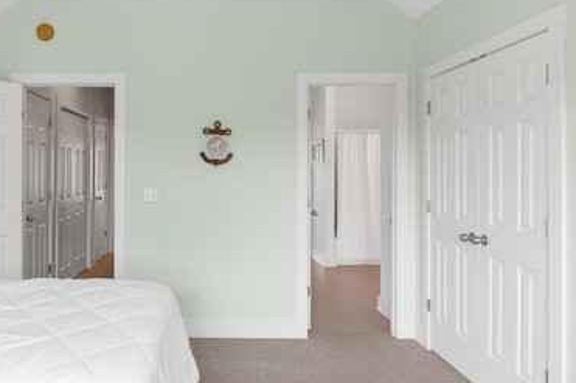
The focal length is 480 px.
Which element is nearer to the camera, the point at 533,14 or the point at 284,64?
the point at 533,14

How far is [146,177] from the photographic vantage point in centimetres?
364

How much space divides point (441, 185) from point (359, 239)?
11.6 ft

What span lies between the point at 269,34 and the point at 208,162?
1.10m

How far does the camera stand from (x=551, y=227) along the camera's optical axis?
97.8 inches

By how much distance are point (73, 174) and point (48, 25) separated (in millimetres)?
2199

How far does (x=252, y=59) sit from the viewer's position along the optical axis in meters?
3.72

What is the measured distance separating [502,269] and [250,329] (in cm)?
182

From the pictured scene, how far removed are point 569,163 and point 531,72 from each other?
51 centimetres

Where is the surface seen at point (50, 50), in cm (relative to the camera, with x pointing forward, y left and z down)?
(346, 185, -110)

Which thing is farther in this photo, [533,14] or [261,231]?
[261,231]

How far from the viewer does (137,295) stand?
230 cm

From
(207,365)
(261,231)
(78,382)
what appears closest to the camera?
(78,382)

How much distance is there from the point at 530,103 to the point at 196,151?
2.18 metres

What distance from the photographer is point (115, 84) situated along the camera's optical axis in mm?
3554

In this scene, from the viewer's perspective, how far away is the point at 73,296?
218 cm

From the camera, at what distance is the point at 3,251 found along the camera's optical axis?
331cm

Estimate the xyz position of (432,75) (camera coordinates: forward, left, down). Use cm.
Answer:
(364, -101, -85)

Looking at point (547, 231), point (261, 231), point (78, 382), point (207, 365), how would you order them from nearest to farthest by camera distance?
point (78, 382), point (547, 231), point (207, 365), point (261, 231)

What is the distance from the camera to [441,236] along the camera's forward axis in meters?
3.58

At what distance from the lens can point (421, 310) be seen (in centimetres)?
391

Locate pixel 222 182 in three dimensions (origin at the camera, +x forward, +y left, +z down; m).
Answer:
(3.73, 0.52, -0.08)

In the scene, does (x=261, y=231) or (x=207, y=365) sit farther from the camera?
(x=261, y=231)
